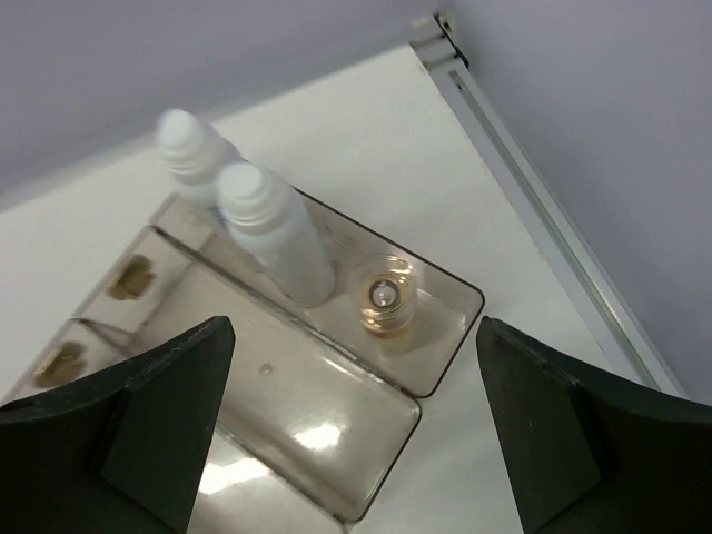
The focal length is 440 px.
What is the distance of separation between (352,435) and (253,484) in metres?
0.077

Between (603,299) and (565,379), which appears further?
(603,299)

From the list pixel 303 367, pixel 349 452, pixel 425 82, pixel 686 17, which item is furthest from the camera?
pixel 425 82

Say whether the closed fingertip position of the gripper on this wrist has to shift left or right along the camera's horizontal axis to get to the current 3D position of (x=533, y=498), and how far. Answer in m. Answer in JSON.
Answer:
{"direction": "right", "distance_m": 0.042}

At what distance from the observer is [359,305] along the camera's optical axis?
24.1 cm

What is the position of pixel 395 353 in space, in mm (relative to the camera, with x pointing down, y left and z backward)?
(62, -31, -311)

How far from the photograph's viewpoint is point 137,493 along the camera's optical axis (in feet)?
0.285

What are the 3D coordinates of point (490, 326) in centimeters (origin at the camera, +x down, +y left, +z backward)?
(1.9, -4.2, -13.3)

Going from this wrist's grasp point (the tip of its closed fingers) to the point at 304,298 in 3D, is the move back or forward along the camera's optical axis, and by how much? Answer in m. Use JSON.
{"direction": "forward", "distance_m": 0.168}

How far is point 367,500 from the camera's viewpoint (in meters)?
0.292

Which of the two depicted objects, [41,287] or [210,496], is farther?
[41,287]

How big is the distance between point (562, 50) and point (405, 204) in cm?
16.1

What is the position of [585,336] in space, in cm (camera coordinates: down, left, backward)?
(5.2, -16.9, -31.5)

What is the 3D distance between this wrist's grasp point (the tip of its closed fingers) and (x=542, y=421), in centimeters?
6.9

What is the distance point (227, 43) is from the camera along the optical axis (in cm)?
39.4

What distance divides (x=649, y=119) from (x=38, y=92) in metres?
0.463

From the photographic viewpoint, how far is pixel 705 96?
9.13 inches

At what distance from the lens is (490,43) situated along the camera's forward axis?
1.328ft

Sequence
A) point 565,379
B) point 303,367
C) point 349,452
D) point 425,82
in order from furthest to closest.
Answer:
point 425,82
point 303,367
point 349,452
point 565,379

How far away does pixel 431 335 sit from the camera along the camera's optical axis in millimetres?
317

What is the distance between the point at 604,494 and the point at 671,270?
0.972 feet

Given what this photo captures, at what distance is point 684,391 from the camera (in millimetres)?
329

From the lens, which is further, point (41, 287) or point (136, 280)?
point (41, 287)

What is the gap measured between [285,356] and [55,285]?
0.716ft

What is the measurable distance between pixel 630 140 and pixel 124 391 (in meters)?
0.330

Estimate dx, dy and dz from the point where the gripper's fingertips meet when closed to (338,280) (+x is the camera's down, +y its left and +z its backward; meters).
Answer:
(-0.009, 0.010, -0.197)

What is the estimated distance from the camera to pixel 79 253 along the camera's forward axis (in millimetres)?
385
